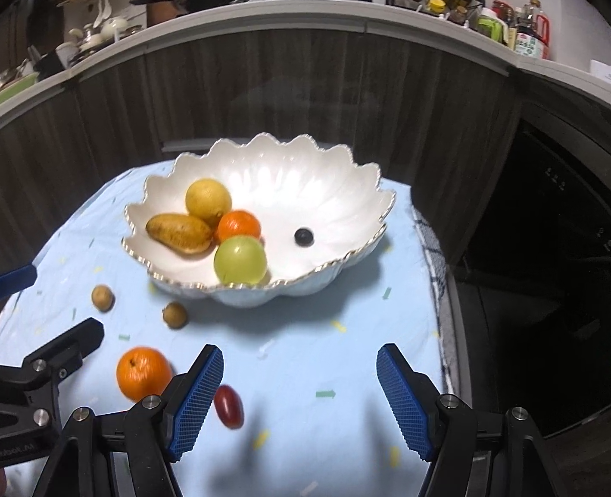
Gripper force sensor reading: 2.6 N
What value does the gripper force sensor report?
2.6 N
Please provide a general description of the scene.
A table covered with a pale blue patterned cloth holds a large white dish containing several pieces of fruit, with a few more small items lying on the cloth in front of it. Black gripper fingers with blue textured pads extend into the foreground. Behind the table, a curved counter with dark wood-grain panels carries assorted bottles and kitchenware.
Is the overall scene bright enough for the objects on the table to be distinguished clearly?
Yes, it is adequately lit.
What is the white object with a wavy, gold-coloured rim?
It is a scalloped bowl.
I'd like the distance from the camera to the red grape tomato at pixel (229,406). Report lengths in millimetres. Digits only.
154
